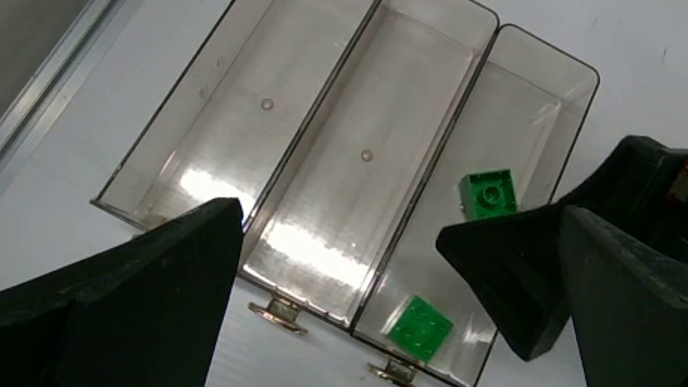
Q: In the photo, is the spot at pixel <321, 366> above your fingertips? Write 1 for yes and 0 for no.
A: 0
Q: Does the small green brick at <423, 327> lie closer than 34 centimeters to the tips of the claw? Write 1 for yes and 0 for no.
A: 1
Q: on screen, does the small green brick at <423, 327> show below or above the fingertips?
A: below
